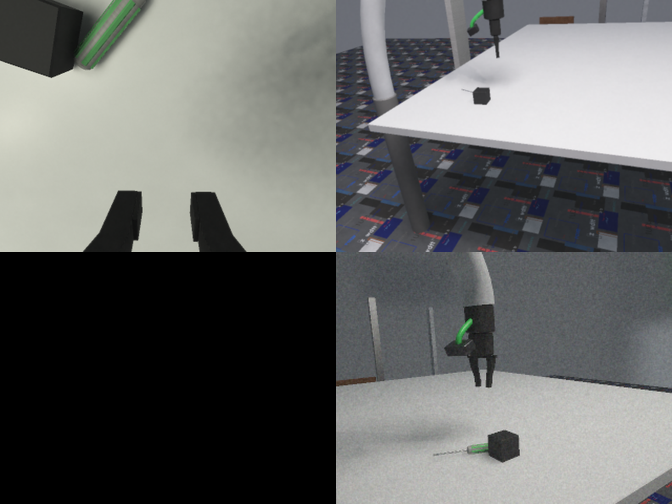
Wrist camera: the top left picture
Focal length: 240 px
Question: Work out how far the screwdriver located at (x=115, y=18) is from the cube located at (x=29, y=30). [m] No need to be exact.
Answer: Roughly 0.06m

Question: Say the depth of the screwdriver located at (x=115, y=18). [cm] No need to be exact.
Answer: Roughly 19cm

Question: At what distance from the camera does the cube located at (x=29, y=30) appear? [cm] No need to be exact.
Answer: Roughly 17cm

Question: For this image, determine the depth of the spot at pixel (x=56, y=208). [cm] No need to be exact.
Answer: Roughly 28cm

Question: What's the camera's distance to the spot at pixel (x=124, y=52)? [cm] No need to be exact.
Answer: Roughly 22cm

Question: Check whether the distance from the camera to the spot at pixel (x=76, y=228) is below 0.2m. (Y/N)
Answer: N

